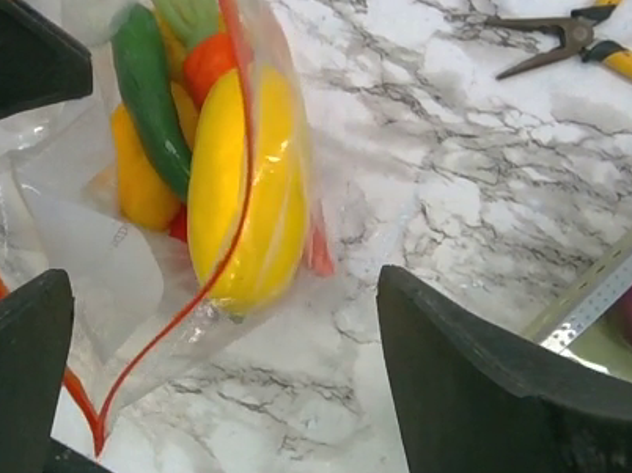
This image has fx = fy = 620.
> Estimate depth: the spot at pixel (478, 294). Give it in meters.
0.414
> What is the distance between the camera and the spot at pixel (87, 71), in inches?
7.9
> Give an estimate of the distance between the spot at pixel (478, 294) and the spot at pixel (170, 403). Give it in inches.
8.3
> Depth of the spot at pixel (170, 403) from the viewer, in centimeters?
39.5
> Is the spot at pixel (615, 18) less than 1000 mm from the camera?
yes
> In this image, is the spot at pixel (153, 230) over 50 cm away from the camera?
no
